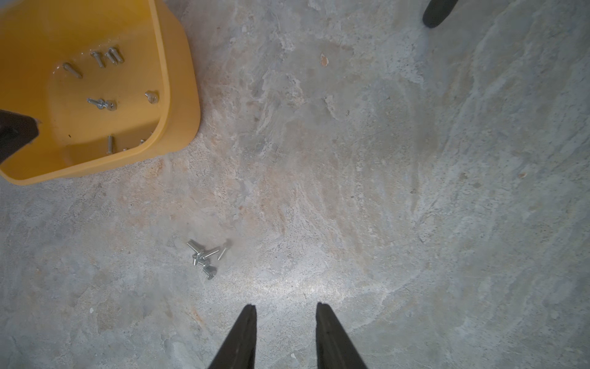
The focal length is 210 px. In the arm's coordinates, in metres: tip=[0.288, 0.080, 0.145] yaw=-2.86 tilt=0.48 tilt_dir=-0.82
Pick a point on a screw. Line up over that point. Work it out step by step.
Screw: at (95, 54)
Going straight down, the gripper lands at: (316, 238)
Gap right in the picture ≈ -0.275 m
Gap up in the picture ≈ 0.208 m
Picture right, in the arm's axes = (cos(yaw), sin(yaw)) = (cos(-2.86), sin(-2.86)) = (-0.961, -0.278)
Picture up, in the arm's axes = (-sin(yaw), cos(yaw)) = (0.278, -0.961)
Move = gap right × picture right + gap up × picture up = -0.275 × (-0.961, -0.278) + 0.208 × (0.278, -0.961) = (0.322, -0.123) m
New position = tip + move = (0.288, 0.080) + (0.322, -0.123) = (0.610, -0.043) m
Length of the move = √(0.322² + (-0.123)²) = 0.345 m
Lined up before the move (within 0.02 m)? 0.345 ≥ 0.02, so no
